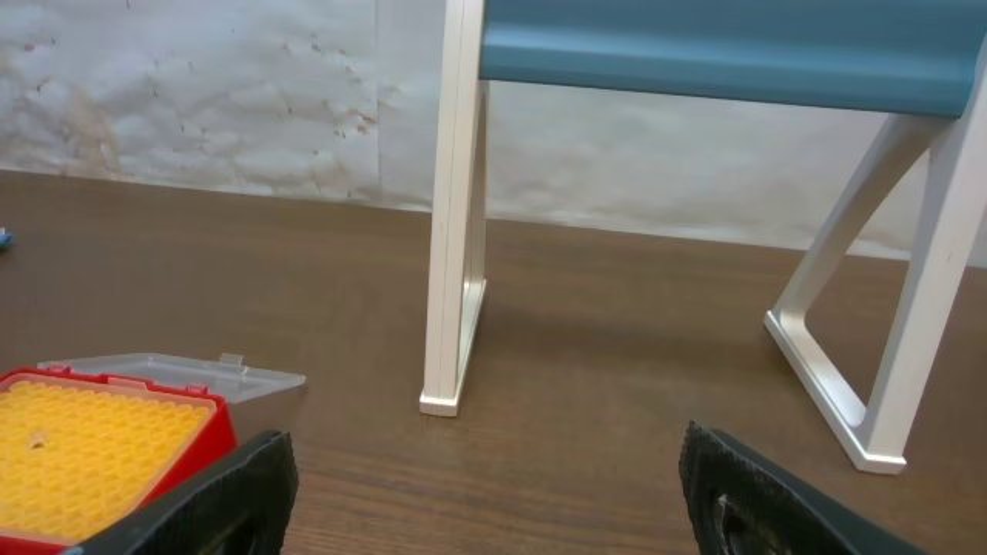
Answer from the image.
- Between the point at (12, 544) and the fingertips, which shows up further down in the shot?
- The point at (12, 544)
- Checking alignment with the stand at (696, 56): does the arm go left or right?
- Right
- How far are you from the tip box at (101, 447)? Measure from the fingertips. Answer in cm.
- 23.2 centimeters
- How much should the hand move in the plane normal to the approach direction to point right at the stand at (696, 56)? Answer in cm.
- Right: 10.8 centimeters / up: 5.1 centimeters
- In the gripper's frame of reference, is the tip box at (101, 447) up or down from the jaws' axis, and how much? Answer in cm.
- Down: 10.7 centimeters
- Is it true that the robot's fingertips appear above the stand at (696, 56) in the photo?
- No
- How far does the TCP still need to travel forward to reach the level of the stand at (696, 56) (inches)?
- 9.0 inches
